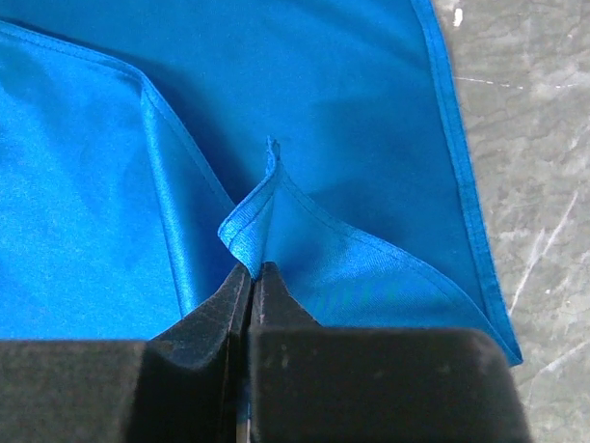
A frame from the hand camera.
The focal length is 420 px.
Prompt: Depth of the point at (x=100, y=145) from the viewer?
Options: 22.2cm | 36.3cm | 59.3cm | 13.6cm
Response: 22.2cm

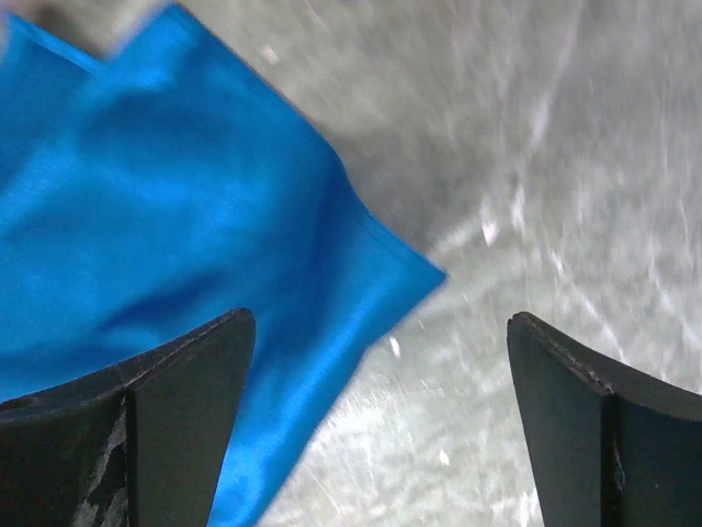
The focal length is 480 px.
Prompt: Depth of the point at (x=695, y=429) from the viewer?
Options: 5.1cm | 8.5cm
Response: 5.1cm

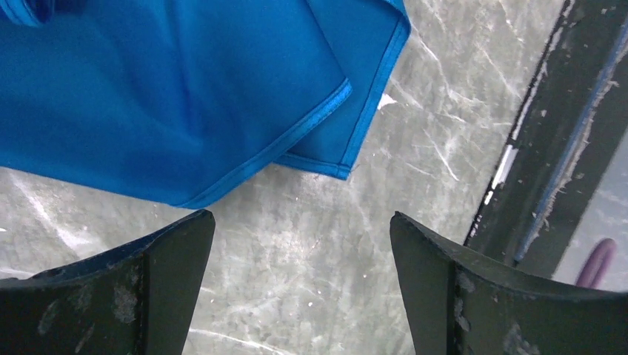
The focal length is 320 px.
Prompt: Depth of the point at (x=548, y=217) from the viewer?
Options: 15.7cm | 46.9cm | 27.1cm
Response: 27.1cm

